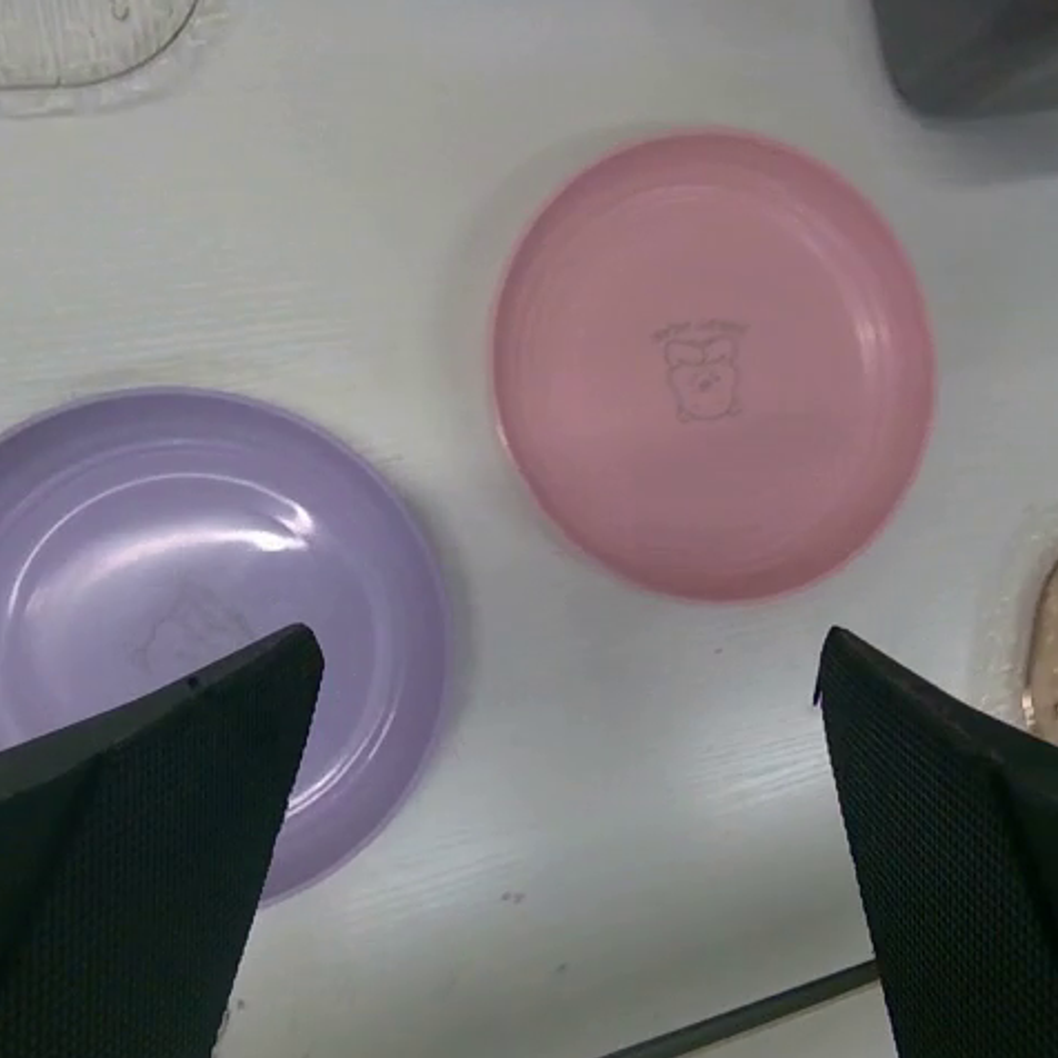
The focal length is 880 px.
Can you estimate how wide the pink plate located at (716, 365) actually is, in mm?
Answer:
201 mm
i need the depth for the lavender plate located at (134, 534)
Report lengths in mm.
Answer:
334 mm
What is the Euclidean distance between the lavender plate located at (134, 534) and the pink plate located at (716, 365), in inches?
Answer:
9.8 in
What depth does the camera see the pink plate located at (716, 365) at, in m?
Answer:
0.387 m
